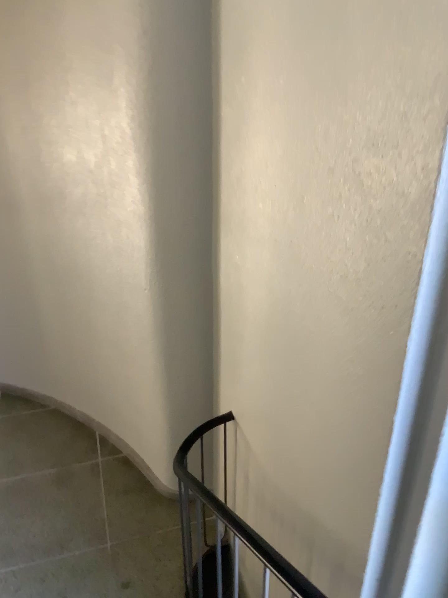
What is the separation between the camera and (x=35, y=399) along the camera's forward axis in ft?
13.1

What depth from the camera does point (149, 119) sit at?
2178 millimetres

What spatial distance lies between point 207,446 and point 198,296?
0.84 m

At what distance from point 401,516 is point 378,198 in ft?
2.64

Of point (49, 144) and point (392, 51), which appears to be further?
point (49, 144)

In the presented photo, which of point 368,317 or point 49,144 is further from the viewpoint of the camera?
point 49,144

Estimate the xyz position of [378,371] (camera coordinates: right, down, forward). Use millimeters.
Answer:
(356, 181, 1144)

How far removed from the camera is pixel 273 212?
1661 mm

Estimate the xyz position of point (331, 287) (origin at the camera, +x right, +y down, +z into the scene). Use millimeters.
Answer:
(287, -14, 1321)

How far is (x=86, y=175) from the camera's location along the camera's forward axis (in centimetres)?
274

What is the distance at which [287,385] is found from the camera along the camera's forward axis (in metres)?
1.71

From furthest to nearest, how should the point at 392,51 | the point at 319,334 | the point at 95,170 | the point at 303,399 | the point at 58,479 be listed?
the point at 58,479 → the point at 95,170 → the point at 303,399 → the point at 319,334 → the point at 392,51

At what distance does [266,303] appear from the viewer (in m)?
1.83

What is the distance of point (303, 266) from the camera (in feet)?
4.85

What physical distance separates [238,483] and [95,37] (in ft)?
7.35

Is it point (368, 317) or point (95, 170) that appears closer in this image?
point (368, 317)

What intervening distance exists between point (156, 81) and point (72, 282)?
1.57m

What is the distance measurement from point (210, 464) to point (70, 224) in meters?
1.64

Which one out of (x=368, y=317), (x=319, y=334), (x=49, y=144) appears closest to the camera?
(x=368, y=317)

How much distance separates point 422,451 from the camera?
113cm

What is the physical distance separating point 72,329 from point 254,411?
1.81 metres

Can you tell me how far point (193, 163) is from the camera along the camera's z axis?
2.26m

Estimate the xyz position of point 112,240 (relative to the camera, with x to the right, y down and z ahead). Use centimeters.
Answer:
(-61, -29, 275)
